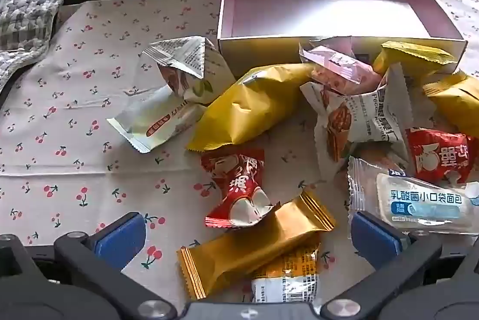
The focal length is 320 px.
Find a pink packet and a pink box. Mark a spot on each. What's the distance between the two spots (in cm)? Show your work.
Pink packet: pixel (345, 74), depth ~ 20.3 cm
Pink box: pixel (277, 4), depth ~ 38.7 cm
Difference in the image plane ~ 13.3 cm
Depth difference = 38.7 - 20.3 = 18.4 cm
Straight-line distance = sqrt(difference in the image plane**2 + depth difference**2) = sqrt(13.3**2 + 18.4**2) = 22.7 cm
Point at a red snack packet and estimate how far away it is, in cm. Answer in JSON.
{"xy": [234, 170], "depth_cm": 22.5}
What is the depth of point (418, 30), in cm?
33.7
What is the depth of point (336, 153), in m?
0.22
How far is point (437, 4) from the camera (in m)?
0.30
